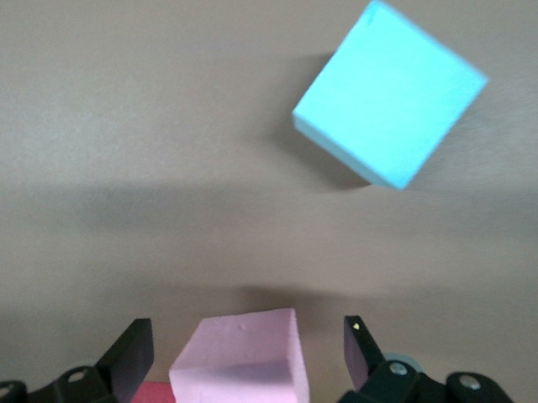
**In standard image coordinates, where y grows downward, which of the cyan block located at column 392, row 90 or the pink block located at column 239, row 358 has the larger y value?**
The pink block.

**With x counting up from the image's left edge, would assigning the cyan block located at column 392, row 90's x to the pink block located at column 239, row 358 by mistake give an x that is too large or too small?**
Too large.

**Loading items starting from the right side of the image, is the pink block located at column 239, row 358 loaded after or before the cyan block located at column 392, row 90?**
After.

